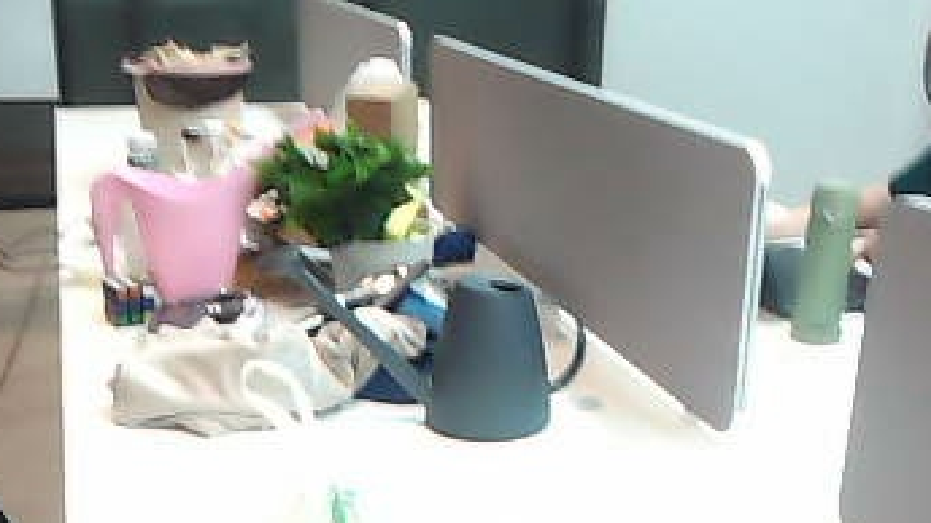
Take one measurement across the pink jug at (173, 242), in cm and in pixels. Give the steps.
True size ≈ 17.2 cm
Edges: (172, 172), (175, 299)
Size in pixels = √((175 − 172)² + (299 − 172)²) = 127 px
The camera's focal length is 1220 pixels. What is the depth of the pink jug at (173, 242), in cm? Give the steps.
Depth = focal length × true size ÷ size in pixels = 1220 × 17.2 ÷ 127 = 165.2 cm
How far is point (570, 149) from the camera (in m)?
1.667
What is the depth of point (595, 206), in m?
1.612
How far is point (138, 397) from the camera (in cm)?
139.9
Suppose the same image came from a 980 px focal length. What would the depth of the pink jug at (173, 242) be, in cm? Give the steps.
Depth = focal length × true size ÷ size in pixels = 980 × 17.2 ÷ 127 = 132.7 cm
